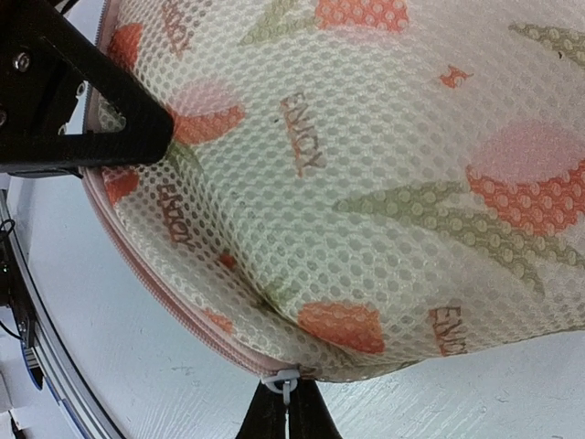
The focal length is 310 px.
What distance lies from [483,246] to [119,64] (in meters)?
0.126

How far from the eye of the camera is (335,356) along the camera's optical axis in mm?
82

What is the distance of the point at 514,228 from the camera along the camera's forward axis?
59 millimetres

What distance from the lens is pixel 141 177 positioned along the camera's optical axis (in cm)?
9.9

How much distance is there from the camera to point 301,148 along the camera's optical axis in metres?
0.080

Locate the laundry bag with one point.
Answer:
(384, 183)

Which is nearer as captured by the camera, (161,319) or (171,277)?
(171,277)

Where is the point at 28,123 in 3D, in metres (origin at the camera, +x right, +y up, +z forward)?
(-0.101, 0.038, 0.091)

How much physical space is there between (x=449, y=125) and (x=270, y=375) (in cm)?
8.0

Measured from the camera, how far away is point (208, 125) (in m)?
0.090

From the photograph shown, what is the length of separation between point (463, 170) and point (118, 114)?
0.345 feet

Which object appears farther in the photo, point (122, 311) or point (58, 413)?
point (58, 413)

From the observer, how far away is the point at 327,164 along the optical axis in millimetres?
77

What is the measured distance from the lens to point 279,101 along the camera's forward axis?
0.265 feet

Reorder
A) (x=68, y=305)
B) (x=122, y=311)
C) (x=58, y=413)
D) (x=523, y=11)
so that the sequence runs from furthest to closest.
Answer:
(x=58, y=413) > (x=68, y=305) > (x=122, y=311) > (x=523, y=11)

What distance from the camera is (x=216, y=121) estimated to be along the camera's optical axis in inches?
3.52

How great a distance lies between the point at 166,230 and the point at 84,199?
210 mm

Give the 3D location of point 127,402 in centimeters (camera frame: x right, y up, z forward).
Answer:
(-13.7, -15.7, 21.6)
